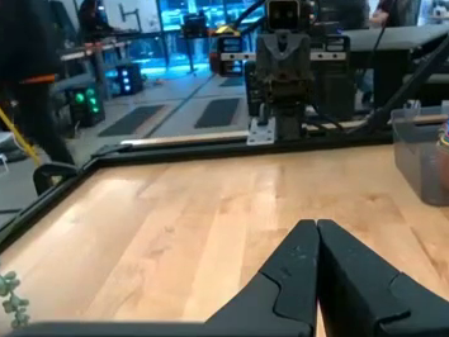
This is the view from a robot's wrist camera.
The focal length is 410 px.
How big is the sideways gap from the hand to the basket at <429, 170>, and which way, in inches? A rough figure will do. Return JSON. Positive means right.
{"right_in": 7}
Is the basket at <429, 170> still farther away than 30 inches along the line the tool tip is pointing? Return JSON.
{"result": false}
